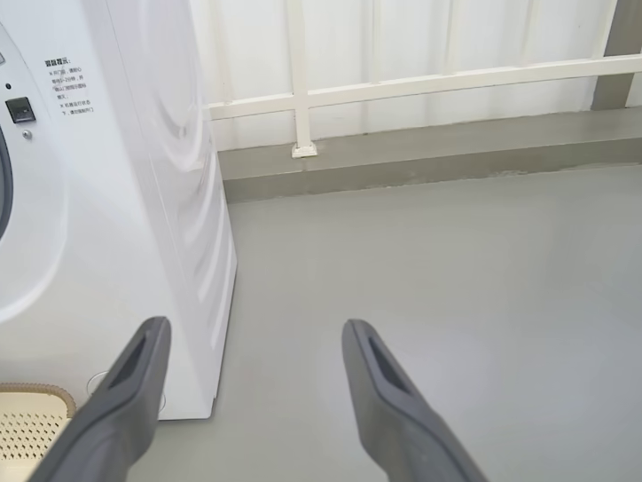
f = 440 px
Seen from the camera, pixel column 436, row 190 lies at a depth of 128 cm.
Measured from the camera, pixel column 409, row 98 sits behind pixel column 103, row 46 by 111 cm.
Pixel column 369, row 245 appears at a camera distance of 104 cm.
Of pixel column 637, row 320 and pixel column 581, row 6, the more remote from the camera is pixel column 581, row 6.
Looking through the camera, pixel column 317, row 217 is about 118 cm away.
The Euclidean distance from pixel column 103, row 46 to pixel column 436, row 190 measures 104 cm.
